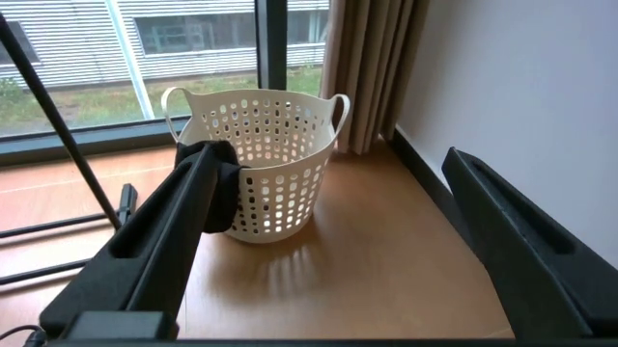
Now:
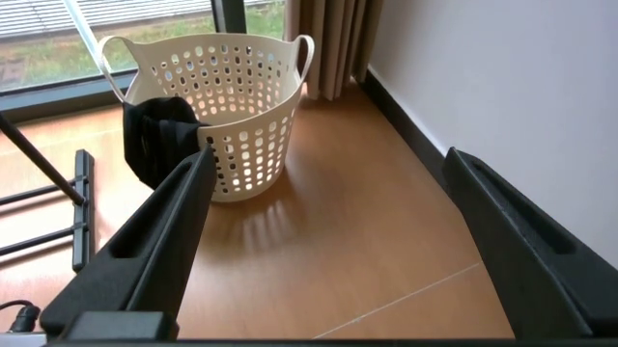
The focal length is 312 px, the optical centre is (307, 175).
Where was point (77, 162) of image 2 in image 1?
[123, 194]
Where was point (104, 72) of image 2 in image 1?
[165, 117]
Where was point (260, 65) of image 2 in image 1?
[297, 118]
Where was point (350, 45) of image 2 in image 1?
[379, 106]
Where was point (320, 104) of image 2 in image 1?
[349, 158]
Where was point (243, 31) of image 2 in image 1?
[283, 88]
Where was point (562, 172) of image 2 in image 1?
[594, 234]
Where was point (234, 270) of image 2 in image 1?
[256, 311]
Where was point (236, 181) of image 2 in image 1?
[267, 223]
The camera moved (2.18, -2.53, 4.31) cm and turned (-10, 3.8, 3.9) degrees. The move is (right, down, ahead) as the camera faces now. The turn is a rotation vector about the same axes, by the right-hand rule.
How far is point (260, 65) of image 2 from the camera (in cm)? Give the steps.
Match in image 1: (297, 118)
Lens distortion: small
Corrected for the turn = (297, 118) rotated by (10, -3.8, -3.9) degrees = (269, 60)
Parallax in x = 269 - 260 = 9 px, too small to triangulate
Estimated depth ≈ 90.4 cm
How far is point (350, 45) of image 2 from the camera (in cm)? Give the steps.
Match in image 1: (379, 106)
Lens distortion: small
Corrected for the turn = (379, 106) rotated by (10, -3.8, -3.9) degrees = (354, 43)
Parallax in x = 354 - 350 = 4 px, too small to triangulate
Estimated depth ≈ 106.3 cm
